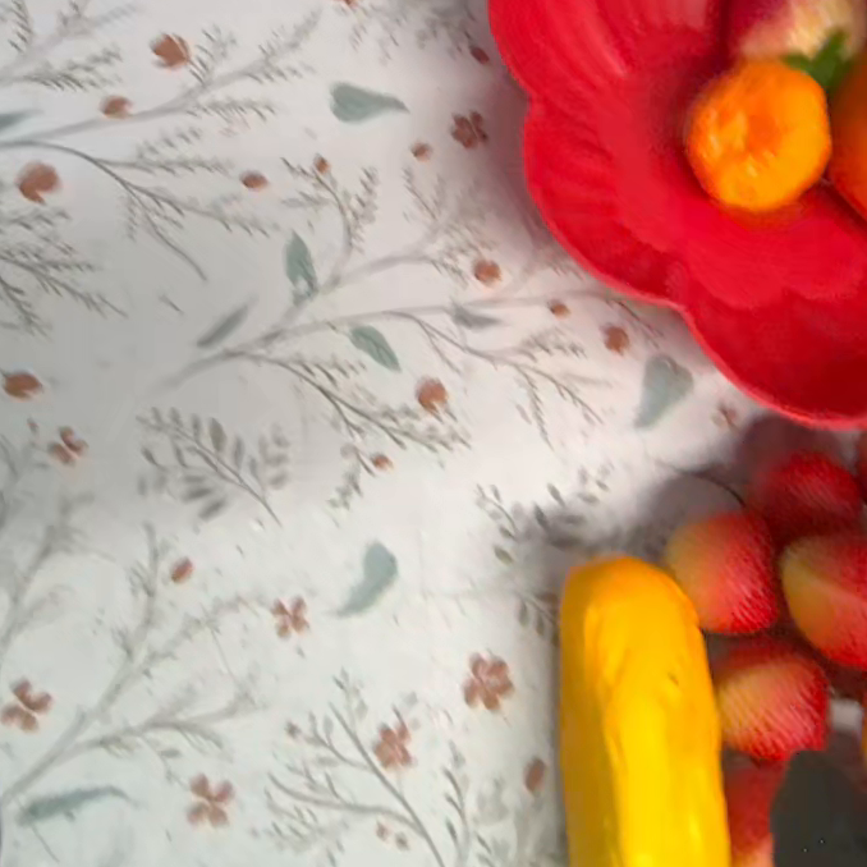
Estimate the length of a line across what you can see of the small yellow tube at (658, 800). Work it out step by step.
True span ≈ 4.3 cm
Opposite edges: (567, 811), (721, 794)
Span in pixels = sqrt((721 - 567)^2 + (811 - 794)^2) = 155 px
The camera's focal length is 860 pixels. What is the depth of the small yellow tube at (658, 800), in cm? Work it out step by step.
Depth = focal length * true span / span in pixels = 860 * 4.3 / 155 = 23.9 cm
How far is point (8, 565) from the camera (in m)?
0.277
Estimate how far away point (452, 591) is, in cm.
29.3
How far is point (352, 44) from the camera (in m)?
0.367
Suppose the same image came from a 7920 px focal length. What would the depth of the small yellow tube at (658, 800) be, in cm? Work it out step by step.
Depth = focal length * true span / span in pixels = 7920 * 4.3 / 155 = 219.7 cm
